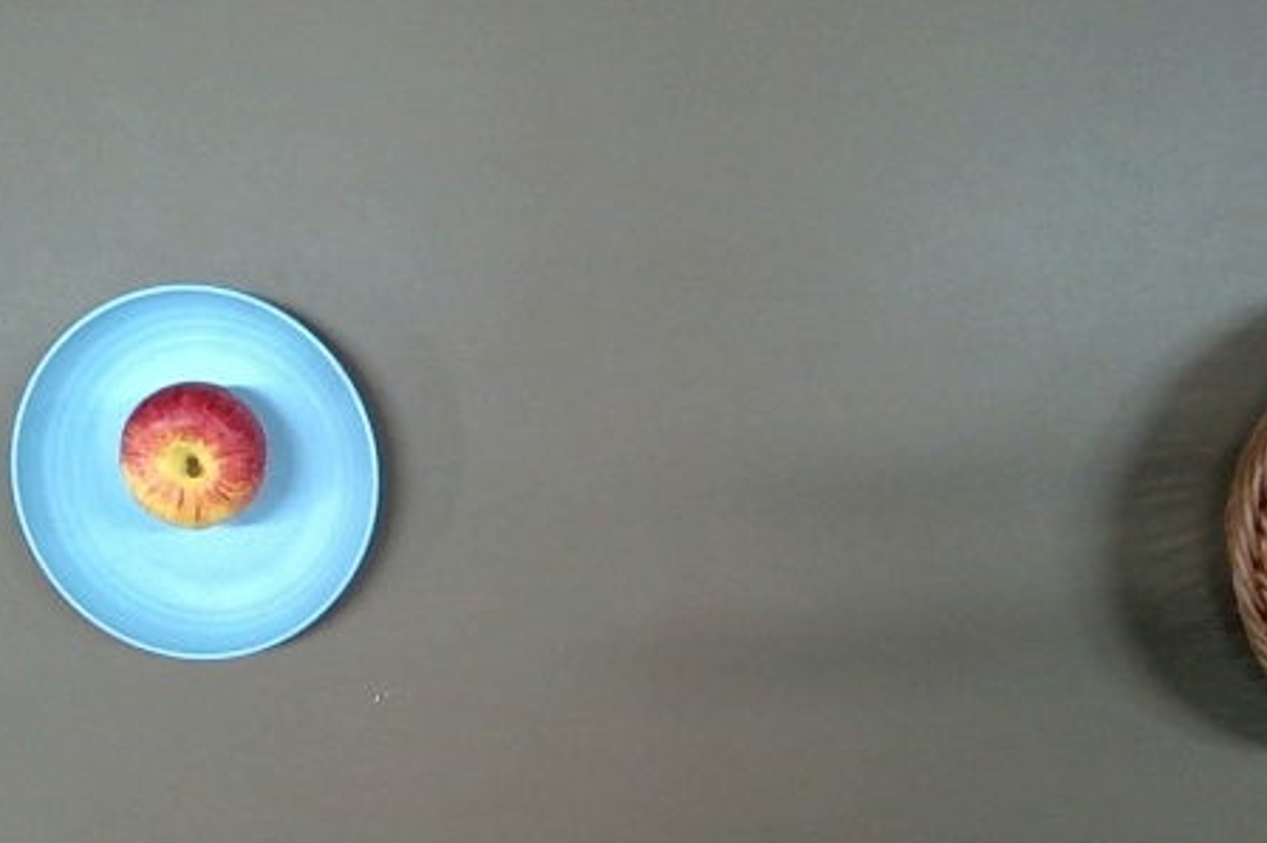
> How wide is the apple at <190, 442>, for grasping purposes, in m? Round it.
0.07 meters
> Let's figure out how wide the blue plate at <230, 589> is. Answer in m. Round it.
0.20 meters
